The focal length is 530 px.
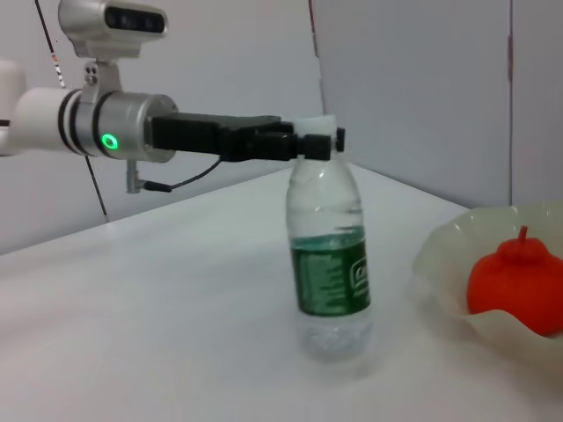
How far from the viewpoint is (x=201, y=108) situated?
867 mm

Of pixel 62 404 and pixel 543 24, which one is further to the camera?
pixel 543 24

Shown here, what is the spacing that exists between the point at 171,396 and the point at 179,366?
0.126ft

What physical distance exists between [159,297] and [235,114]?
39.3 cm

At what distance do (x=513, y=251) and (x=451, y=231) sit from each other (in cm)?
8.7

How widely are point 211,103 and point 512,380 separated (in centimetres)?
62.9

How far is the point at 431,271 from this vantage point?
1.562 ft

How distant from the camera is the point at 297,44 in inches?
35.11

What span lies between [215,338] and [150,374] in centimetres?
6.7

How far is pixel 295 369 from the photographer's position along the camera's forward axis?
45.2 cm

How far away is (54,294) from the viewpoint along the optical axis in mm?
649

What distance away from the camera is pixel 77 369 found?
0.50 m

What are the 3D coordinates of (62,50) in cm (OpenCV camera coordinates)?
(-32.2, -23.1, 76.8)

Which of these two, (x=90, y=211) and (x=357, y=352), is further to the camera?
(x=90, y=211)

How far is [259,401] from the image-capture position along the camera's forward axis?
0.42 meters

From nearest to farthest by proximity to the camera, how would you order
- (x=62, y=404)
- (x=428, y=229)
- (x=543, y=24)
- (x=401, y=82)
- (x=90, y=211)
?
1. (x=62, y=404)
2. (x=543, y=24)
3. (x=428, y=229)
4. (x=401, y=82)
5. (x=90, y=211)

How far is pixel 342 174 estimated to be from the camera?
0.41m

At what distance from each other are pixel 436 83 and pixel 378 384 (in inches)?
16.06

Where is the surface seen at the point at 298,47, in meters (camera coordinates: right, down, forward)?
(0.019, -0.276, 0.893)

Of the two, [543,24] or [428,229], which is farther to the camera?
[428,229]

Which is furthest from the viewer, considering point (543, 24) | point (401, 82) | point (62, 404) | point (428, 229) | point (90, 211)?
point (90, 211)

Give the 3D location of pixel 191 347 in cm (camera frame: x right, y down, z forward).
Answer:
(-9.1, 12.8, 50.4)

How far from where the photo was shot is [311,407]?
40.9 centimetres
